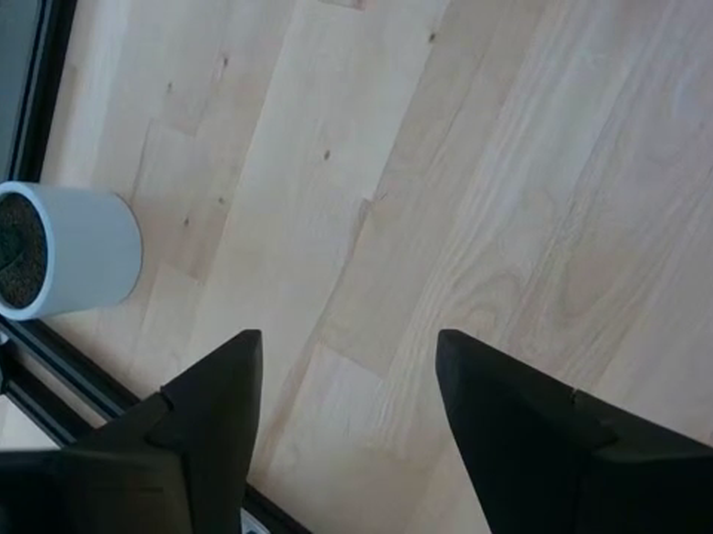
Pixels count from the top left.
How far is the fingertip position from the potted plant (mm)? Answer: ~271 millimetres
